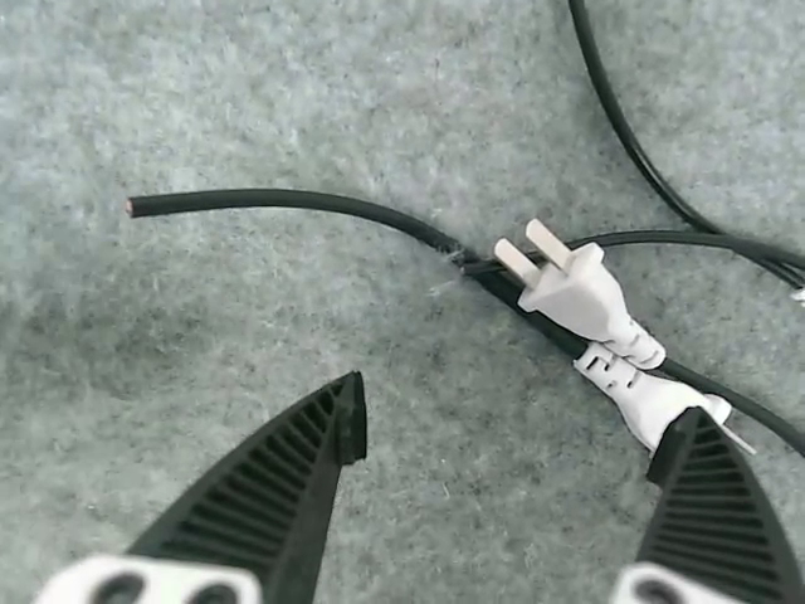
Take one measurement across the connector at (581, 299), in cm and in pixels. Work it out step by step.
Physical span ≈ 2.2 cm
Edges: (567, 328), (603, 255)
Span in pixels = √((603 − 567)² + (328 − 255)²) = 81 px
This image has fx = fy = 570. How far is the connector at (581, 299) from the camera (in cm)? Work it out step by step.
Distance = focal length × physical span ÷ span in pixels = 570 × 2.2 ÷ 81 = 15.5 cm
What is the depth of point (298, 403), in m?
0.114
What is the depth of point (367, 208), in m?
0.154
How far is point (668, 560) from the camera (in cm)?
8.2
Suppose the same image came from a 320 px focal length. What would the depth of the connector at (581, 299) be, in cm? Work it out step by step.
Distance = focal length × physical span ÷ span in pixels = 320 × 2.2 ÷ 81 = 8.7 cm
